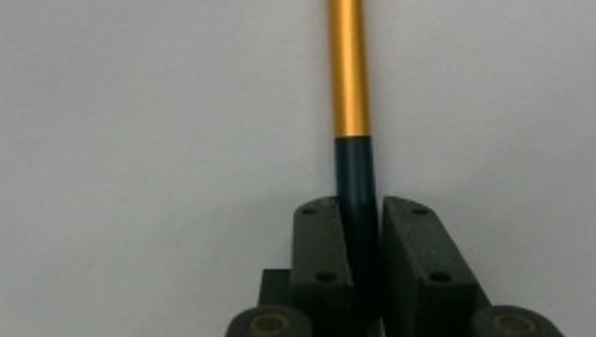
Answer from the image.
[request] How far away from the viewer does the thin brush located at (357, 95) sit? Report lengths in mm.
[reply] 114
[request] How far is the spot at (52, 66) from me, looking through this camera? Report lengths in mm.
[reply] 118
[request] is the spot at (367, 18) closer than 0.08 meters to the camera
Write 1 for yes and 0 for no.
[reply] 0
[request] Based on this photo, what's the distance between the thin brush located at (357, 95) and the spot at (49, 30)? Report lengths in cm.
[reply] 6.8
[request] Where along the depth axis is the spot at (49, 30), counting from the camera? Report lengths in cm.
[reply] 11.8
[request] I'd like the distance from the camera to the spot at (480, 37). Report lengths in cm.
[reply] 11.4
